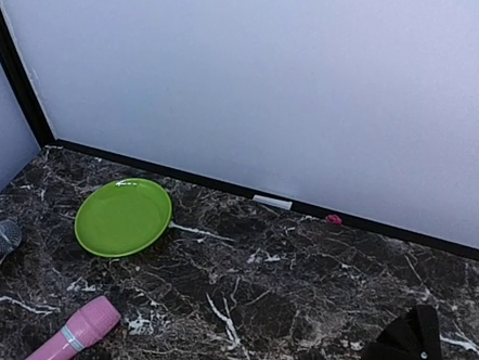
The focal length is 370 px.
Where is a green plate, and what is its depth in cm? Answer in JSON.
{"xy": [128, 214], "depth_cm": 55.3}
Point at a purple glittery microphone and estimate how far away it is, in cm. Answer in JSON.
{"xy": [2, 241], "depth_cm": 50.4}
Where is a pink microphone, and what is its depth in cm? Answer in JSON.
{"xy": [96, 318], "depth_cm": 40.0}
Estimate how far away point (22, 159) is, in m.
0.74
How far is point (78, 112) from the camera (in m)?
0.67
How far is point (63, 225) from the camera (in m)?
0.57
